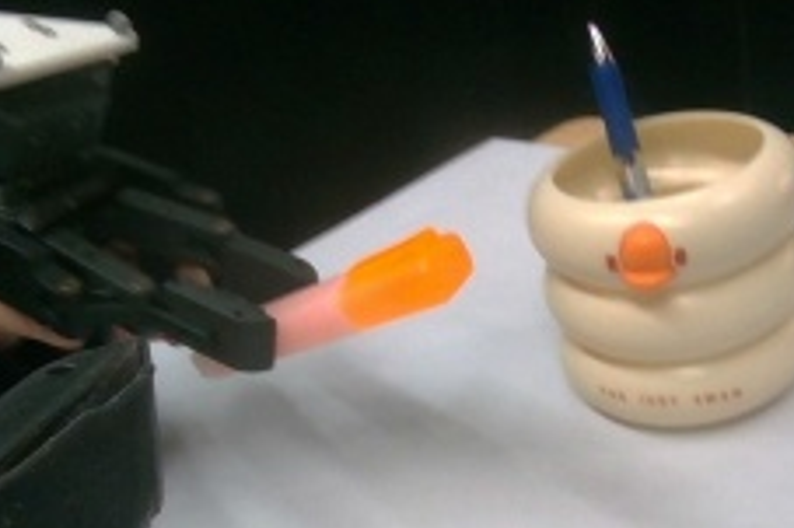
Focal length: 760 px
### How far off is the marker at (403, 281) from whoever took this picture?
Around 21.8 centimetres.

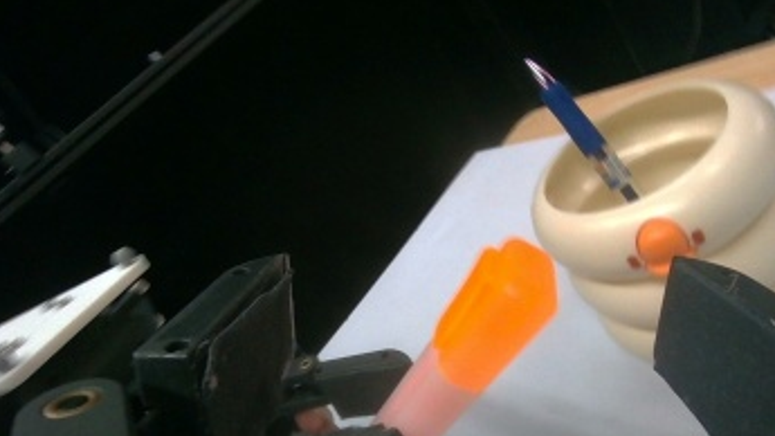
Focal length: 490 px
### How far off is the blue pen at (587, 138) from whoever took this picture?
Around 22.7 centimetres.

